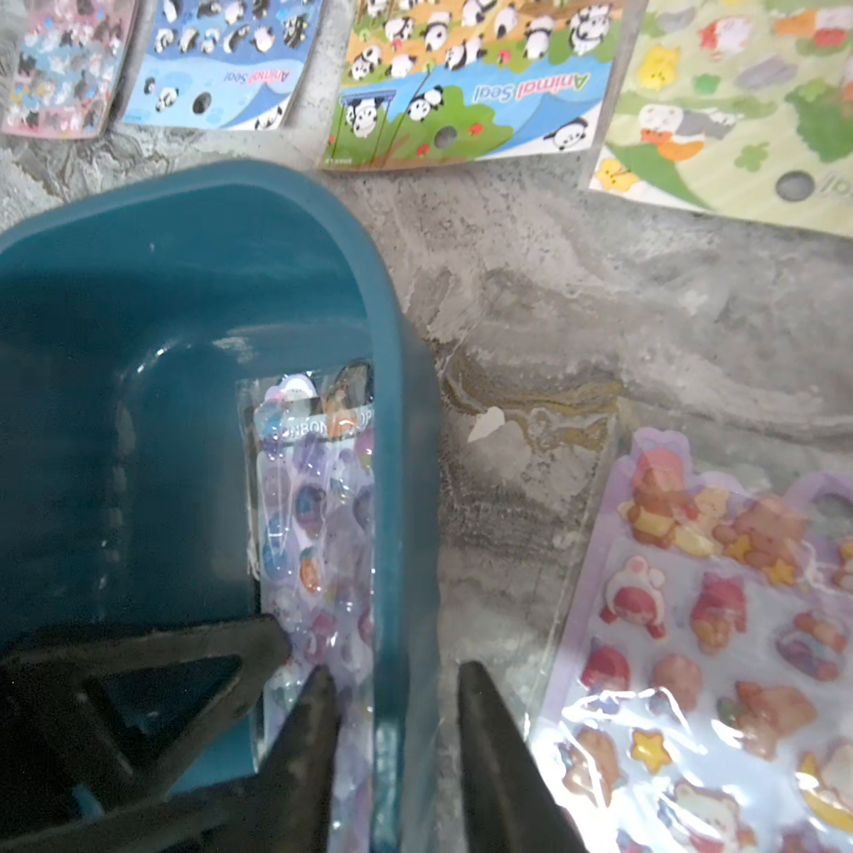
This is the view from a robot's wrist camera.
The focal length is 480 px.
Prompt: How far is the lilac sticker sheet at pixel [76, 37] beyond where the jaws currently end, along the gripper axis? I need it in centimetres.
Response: 24.4 centimetres.

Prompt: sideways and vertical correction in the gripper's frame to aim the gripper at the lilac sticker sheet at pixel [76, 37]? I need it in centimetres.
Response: Move 17.4 centimetres to the left and 14.5 centimetres up.

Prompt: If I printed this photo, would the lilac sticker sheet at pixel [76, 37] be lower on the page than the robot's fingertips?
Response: No.

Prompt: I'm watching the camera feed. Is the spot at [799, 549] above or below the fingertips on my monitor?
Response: The spot at [799, 549] appears above the fingertips in the image.

